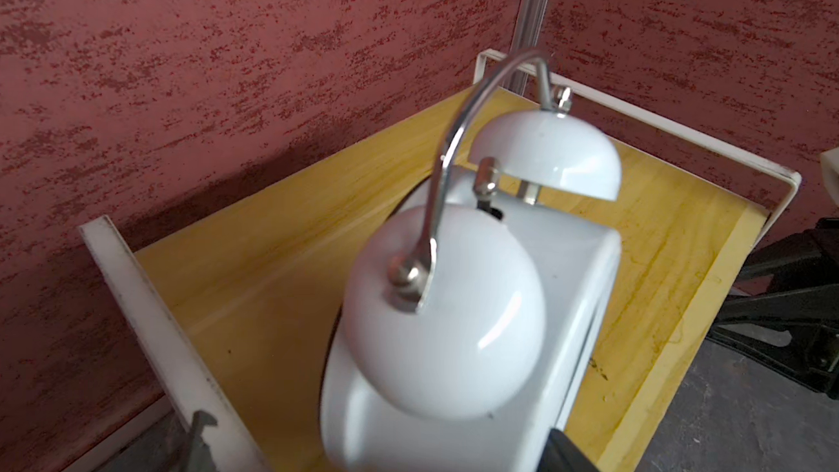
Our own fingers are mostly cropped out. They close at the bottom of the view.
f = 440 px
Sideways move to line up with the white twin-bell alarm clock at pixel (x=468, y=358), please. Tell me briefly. Close to 1.6 cm right.
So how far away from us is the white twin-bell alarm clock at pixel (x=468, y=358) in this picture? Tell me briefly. 7.2 cm, roughly.
